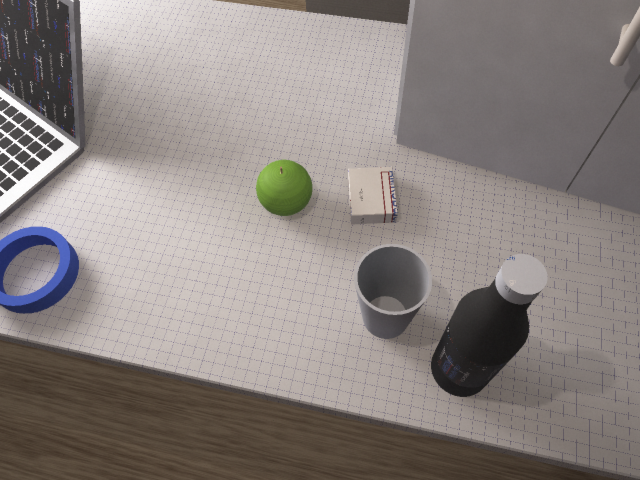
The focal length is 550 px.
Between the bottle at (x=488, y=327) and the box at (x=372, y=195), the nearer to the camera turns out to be the bottle.
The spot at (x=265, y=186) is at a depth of 62.3 cm.
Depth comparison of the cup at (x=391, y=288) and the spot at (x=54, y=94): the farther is the spot at (x=54, y=94).
